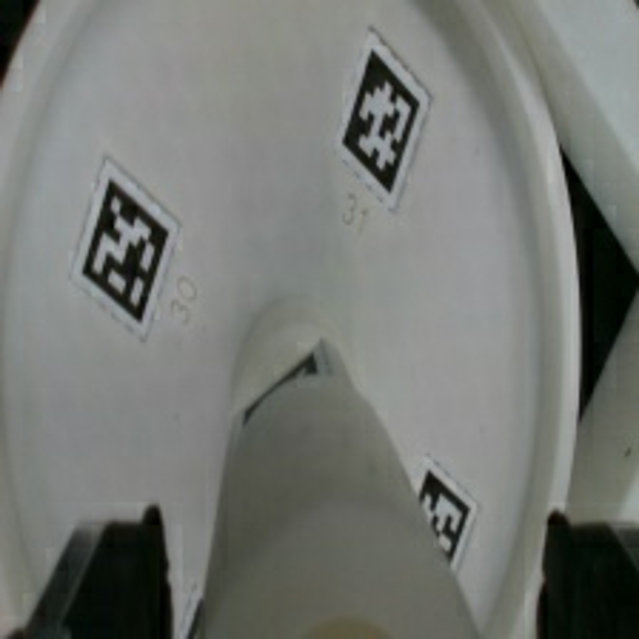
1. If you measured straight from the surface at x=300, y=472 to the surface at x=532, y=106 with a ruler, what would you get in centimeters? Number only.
11.5
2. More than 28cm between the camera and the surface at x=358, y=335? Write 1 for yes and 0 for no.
0
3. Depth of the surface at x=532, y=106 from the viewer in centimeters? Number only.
14.7
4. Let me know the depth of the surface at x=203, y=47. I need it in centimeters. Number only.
14.2
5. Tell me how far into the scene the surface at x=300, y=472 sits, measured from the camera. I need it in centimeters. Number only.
7.3
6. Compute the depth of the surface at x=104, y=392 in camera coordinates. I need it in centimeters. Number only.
14.8
